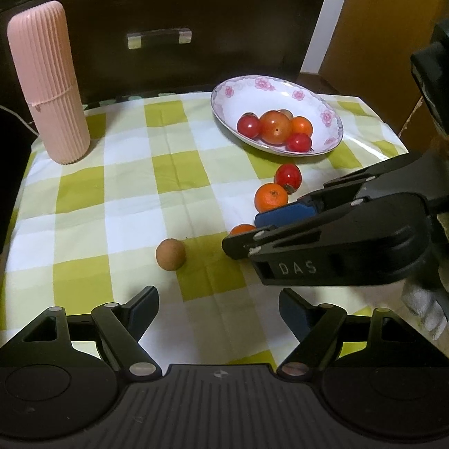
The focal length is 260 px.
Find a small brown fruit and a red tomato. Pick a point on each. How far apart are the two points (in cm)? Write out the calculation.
Small brown fruit: at (170, 252), depth ≈ 20.6 cm
Red tomato: at (287, 176), depth ≈ 26.5 cm
Offset in the image plane ≈ 13.5 cm
Depth offset = 26.5 − 20.6 = 5.9 cm
Straight-line distance = √(offset in the image plane² + depth offset²) = √(13.5² + 5.9²) = 14.7 cm
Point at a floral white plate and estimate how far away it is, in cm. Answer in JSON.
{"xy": [258, 95], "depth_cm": 36.0}
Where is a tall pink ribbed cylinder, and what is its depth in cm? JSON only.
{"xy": [64, 134], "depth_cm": 23.0}
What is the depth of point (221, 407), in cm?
4.8
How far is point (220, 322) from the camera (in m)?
0.20
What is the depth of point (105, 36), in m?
0.25
